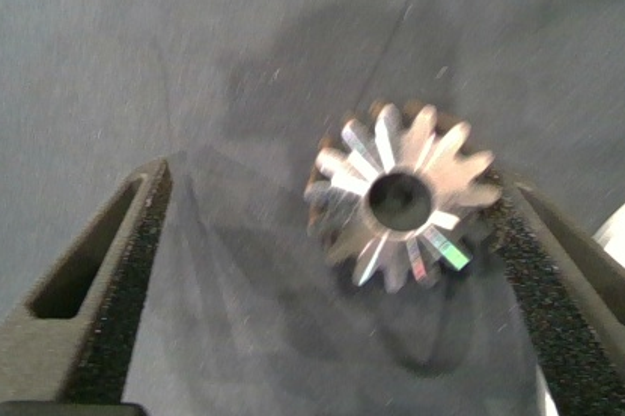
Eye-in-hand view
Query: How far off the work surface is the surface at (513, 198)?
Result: 1.0in.
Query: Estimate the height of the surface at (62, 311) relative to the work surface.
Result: 2.4in.
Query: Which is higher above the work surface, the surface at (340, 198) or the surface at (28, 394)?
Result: The surface at (28, 394).
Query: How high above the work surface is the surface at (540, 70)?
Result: 0.0in.
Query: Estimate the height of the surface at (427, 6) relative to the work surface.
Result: 0.0in.
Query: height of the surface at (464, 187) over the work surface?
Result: 0.7in.
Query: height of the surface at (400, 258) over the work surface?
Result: 0.8in.
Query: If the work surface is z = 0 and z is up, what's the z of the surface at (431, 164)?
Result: 0.7in.
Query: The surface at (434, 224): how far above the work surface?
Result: 0.8in.
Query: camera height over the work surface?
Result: 5.2in.
